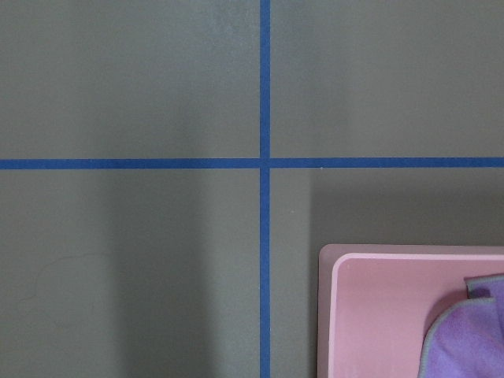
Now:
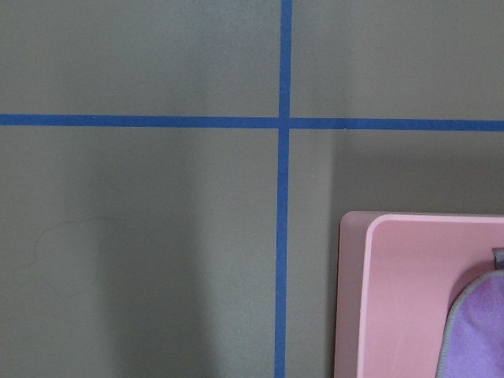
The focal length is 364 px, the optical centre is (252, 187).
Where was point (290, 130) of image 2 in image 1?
[271, 169]
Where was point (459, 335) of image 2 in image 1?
[435, 362]
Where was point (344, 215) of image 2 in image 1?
[322, 248]
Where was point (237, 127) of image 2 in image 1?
[222, 168]
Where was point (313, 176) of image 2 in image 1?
[292, 212]
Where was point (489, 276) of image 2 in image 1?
[460, 305]
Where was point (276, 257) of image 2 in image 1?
[259, 289]
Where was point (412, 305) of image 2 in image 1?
[389, 333]
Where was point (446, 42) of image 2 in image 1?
[413, 87]
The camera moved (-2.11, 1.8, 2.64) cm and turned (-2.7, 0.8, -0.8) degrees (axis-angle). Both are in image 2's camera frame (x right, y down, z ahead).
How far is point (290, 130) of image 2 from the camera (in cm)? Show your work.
Match in image 1: (271, 169)
Lens distortion: small
Corrected for the turn = (271, 169) rotated by (2.7, -0.8, 0.8) degrees = (266, 152)
Parallax in x = 266 - 290 = -24 px
Pixels from centre = 266 - 252 = 14 px
Depth = (focal length * move right - pixels from centre * move ahead) / parallax = (364 * (-2.11) - 14 * 2.64) / (-24) = (-768.04 - 36.96) / (-24) = -805 / (-24) = 33.5 cm
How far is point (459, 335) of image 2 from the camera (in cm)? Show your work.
Match in image 1: (435, 362)
Lens distortion: small
Corrected for the turn = (435, 362) rotated by (2.7, -0.8, 0.8) degrees = (423, 343)
Parallax in x = 423 - 459 = -36 px
Pixels from centre = 423 - 252 = 171 px
Depth = (focal length * move right - pixels from centre * move ahead) / parallax = (364 * (-2.11) - 171 * 2.64) / (-36) = (-768.04 - 451.44) / (-36) = -1219.48 / (-36) = 33.9 cm
